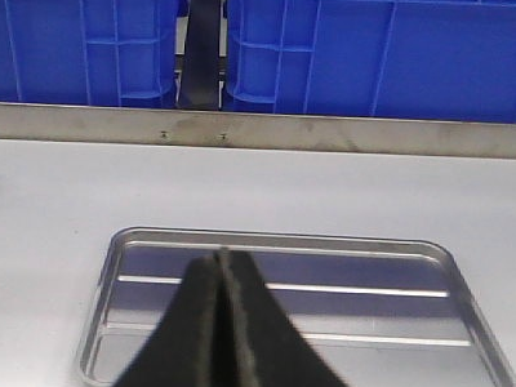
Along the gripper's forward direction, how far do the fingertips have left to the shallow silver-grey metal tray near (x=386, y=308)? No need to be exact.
About 0.24 m
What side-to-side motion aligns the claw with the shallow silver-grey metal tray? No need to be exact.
Right 0.11 m
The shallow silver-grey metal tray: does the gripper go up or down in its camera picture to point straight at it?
Down
